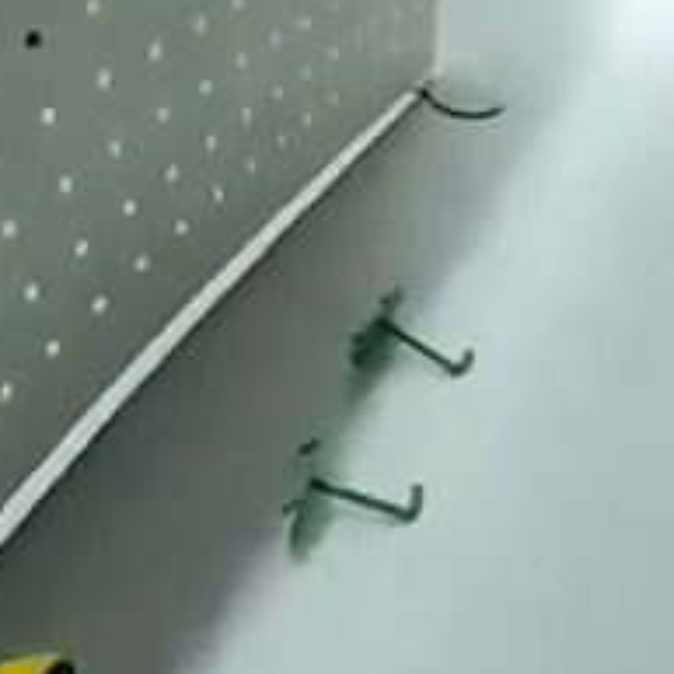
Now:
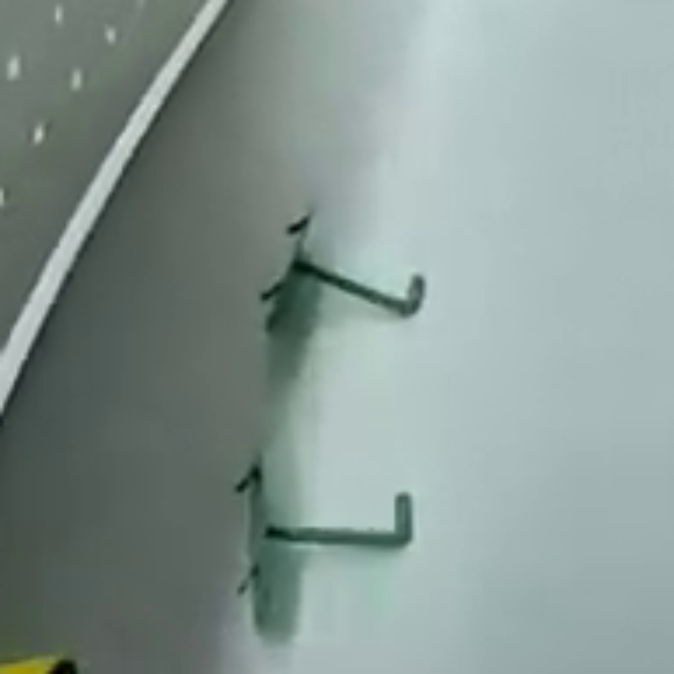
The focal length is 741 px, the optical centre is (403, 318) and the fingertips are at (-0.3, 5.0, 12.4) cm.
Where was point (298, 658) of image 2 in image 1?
[314, 573]
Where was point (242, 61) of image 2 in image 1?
[367, 197]
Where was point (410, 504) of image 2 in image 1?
[422, 492]
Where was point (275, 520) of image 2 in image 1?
[320, 477]
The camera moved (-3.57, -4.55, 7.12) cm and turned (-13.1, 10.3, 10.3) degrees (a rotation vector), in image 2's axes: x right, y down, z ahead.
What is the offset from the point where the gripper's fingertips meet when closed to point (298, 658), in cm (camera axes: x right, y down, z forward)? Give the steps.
Match in image 1: (314, 573)
Lens distortion: significant, but it mostly cancels in the depth
Without the rotation = (314, 573) rotated by (13.1, -10.3, -10.3) degrees = (215, 423)
Parallax in y = 423 - 658 = -235 px
Pixels from centre = 423 - 318 = 105 px
Depth = (focal length * move down - pixels from centre * move ahead) / parallax = (741 * (-4.55) - 105 * 7.12) / (-235) = (-3371.55 - 747.6) / (-235) = -4119.15 / (-235) = 17.5 cm
Right of the camera ≈ -2.7 cm
Down from the camera ≈ 8.7 cm
From the fingertips = (right, down, depth) - fingertips = (-2.7, 8.7, 17.5) - (-0.3, 5.0, 12.4) = (-2.4, 3.7, 5.1) cm
Between the fingers? no
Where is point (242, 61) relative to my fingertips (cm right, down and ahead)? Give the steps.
Match in image 1: (367, 197)
Lens distortion: too large to triangulate
Estimated depth ≈ 29.6 cm
Right of the camera ≈ -6.8 cm
Down from the camera ≈ -10.9 cm
From the fingertips = (right, down, depth) - fingertips = (-6.8, -10.9, 29.6) - (-0.3, 5.0, 12.4) = (-6.5, -15.9, 17.2) cm
Between the fingers? no
